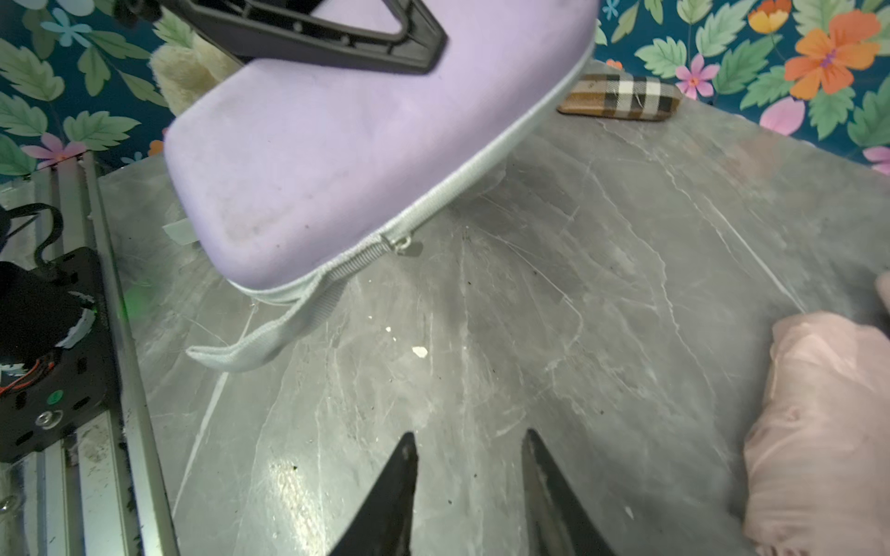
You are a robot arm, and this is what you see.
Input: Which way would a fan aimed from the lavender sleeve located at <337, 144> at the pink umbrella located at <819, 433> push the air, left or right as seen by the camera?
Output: right
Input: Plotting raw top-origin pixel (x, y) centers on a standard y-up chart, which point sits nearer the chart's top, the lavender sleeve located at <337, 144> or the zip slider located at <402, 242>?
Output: the zip slider
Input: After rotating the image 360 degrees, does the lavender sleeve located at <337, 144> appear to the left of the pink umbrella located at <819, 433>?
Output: yes
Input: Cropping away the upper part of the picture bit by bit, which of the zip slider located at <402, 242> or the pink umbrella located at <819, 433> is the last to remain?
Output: the pink umbrella
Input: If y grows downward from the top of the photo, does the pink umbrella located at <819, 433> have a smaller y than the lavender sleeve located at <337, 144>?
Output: no
